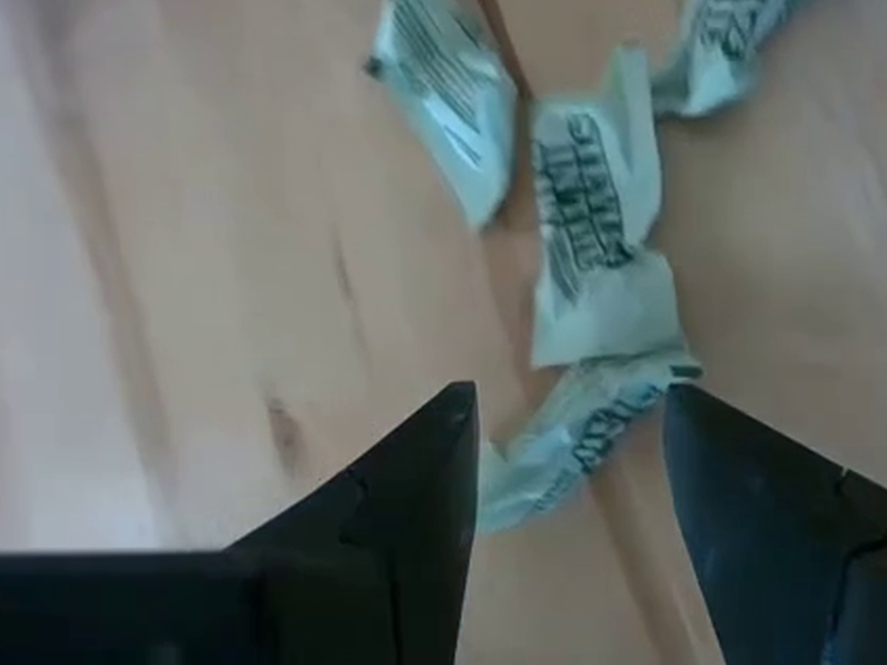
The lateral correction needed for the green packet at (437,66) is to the left.
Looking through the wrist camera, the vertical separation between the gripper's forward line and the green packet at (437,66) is 2.0 in up.
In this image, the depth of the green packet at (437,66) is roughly 5.6 in.
